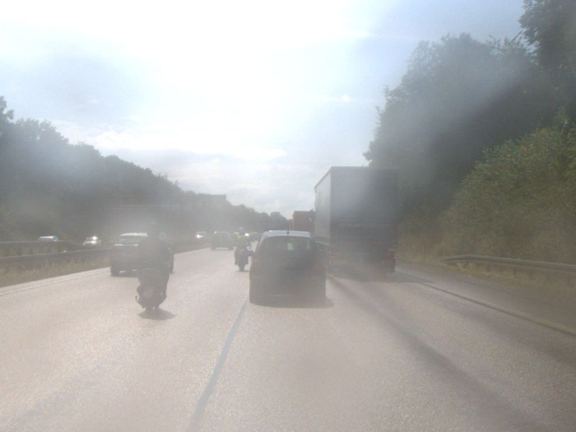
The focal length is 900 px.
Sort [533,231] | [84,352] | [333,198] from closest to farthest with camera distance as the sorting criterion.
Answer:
[84,352] → [333,198] → [533,231]

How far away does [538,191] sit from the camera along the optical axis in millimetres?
41339

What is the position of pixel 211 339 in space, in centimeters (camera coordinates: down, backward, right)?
(168, -1285, -109)

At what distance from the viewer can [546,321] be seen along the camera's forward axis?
54.1 ft

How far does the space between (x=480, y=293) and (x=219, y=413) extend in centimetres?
1789

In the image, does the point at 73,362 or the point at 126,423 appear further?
the point at 73,362

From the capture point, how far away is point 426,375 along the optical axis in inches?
387

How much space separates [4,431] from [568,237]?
30.1m

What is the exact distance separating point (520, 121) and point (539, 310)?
49.9 metres

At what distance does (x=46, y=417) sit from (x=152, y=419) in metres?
0.86

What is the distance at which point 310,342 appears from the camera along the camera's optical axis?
12.9 m

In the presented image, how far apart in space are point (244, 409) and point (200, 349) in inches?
156

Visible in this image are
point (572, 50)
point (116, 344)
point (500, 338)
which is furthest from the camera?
point (572, 50)

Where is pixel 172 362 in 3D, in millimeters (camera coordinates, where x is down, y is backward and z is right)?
(1651, -10652, -1362)

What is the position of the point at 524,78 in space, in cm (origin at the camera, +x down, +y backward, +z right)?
(-999, -6900, 1799)

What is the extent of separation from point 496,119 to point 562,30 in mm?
23036

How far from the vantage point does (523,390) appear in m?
9.04

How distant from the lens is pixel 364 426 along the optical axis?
732 centimetres

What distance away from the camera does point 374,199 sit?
34.0m

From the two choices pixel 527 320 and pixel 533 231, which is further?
pixel 533 231

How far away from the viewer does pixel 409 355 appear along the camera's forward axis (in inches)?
455

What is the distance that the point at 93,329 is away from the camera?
564 inches

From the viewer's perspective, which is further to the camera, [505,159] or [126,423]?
[505,159]
